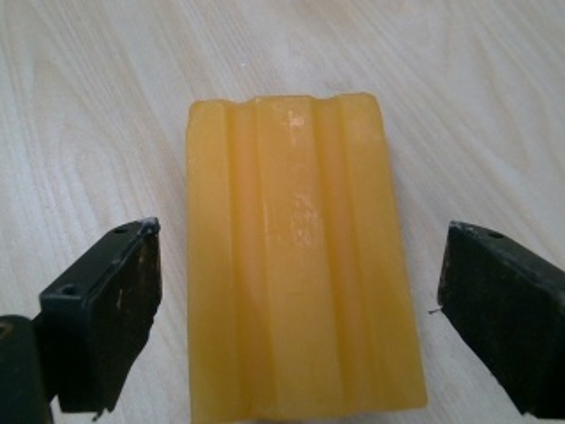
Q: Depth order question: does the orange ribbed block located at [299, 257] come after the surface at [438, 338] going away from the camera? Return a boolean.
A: False
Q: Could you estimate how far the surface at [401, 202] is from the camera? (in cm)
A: 16.3 centimeters.
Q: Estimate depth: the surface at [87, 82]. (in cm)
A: 17.0 centimeters.
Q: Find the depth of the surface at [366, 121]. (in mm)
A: 140 millimeters.
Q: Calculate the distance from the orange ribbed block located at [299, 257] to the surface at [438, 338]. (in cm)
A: 7.0 centimeters.
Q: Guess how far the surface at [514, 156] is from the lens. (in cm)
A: 17.1 centimeters.
